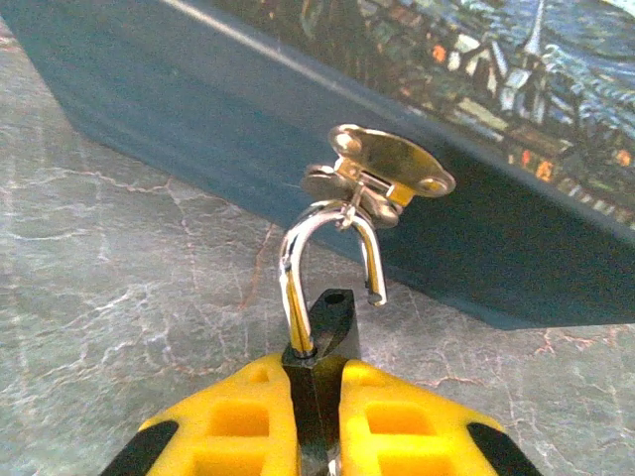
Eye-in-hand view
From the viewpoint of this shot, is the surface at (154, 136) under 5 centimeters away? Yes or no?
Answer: no
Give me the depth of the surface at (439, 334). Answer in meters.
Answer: 0.128 meters
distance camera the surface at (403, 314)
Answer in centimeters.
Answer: 12.7 centimeters
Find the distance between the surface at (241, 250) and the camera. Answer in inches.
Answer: 4.7 inches
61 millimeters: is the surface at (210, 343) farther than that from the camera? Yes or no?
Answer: yes
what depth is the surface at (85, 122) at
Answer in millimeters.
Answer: 104 millimeters
